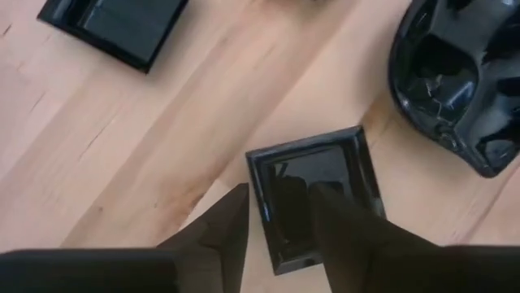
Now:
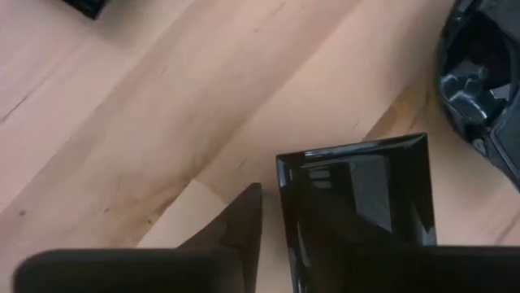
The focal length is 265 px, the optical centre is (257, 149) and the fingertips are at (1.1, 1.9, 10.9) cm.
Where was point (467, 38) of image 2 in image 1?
[423, 54]
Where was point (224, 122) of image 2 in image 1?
[237, 133]
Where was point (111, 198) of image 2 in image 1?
[158, 197]
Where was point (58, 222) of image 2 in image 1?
[123, 215]
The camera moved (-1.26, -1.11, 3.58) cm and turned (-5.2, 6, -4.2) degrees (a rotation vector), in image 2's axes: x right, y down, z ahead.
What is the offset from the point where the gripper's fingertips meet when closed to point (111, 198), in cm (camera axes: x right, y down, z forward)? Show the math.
Same point in image 1: (158, 197)
Lens distortion: small
With the camera's turn undone = (158, 197) rotated by (5.2, -6, 4.2) degrees = (124, 166)
Parallax in y = 166 − 198 = -32 px
Pixels from centre = 166 − 149 = 17 px
Depth = (focal length × move down − pixels from centre × move ahead) / parallax = (265 × (-1.11) − 17 × 3.58) / (-32) = (-294.15 − 60.86) / (-32) = -355.01 / (-32) = 11.1 cm
Right of the camera = (x − centre x) × depth / focal length = (111 − 257) × 11.1 / 265 = -6.1 cm
Down from the camera = (y − centre y) × depth / focal length = (198 − 149) × 11.1 / 265 = 2.1 cm
From the fingertips = (right, down, depth) − fingertips = (-6.1, 2.1, 11.1) − (1.1, 1.9, 10.9) = (-7.2, 0.2, 0.2) cm
Between the fingers? no
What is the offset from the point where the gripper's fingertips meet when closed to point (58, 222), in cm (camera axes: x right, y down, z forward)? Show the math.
Same point in image 1: (123, 215)
Lens distortion: small
With the camera's turn undone = (123, 215) rotated by (5.2, -6, 4.2) degrees = (85, 182)
Parallax in y = 182 − 222 = -40 px
Pixels from centre = 182 − 149 = 33 px
Depth = (focal length × move down − pixels from centre × move ahead) / parallax = (265 × (-1.11) − 33 × 3.58) / (-40) = (-294.15 − 118.14) / (-40) = -412.29 / (-40) = 10.3 cm
Right of the camera ≈ -7.9 cm
Down from the camera ≈ 2.9 cm
From the fingertips = (right, down, depth) − fingertips = (-7.9, 2.9, 10.3) − (1.1, 1.9, 10.9) = (-9.0, 1.0, -0.6) cm
Between the fingers? no
